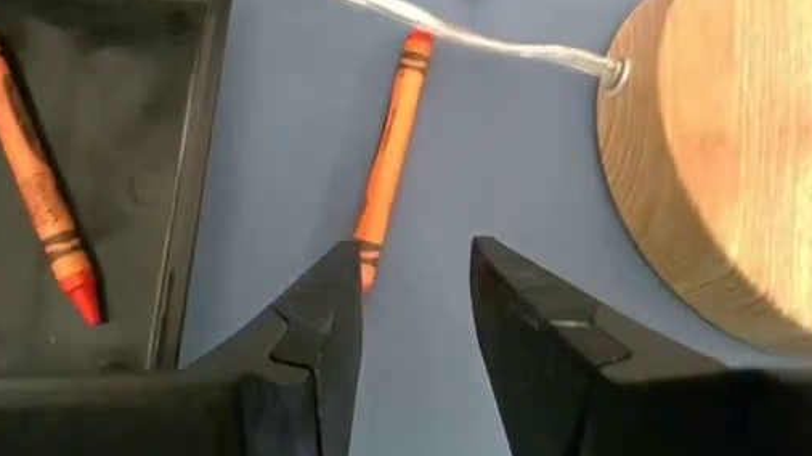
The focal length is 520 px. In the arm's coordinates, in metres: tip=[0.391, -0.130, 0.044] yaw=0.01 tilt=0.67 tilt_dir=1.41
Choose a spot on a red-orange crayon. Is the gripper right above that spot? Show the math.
Red-orange crayon: pixel (21, 167)
Spot straight below the gripper: (378, 290)
Error right in the image ~ -0.099 m
Error up in the image ~ 0.031 m
Image right, in the arm's axes = (cos(yaw), sin(yaw)) = (cos(0.01), sin(0.01)) = (1.000, 0.010)
Image up, in the arm's axes = (-sin(yaw), cos(yaw)) = (-0.010, 1.000)
Move = error right * image right + error up * image up = -0.099 * (1.000, 0.010) + 0.031 * (-0.010, 1.000) = (-0.099, 0.030) m
New position = tip + move = (0.391, -0.130) + (-0.099, 0.030) = (0.292, -0.100) m
Distance to move = sqrt((-0.099)**2 + 0.030**2) = 0.103 m
Lined up (within 0.02 m)? 0.103 >= 0.02, so no
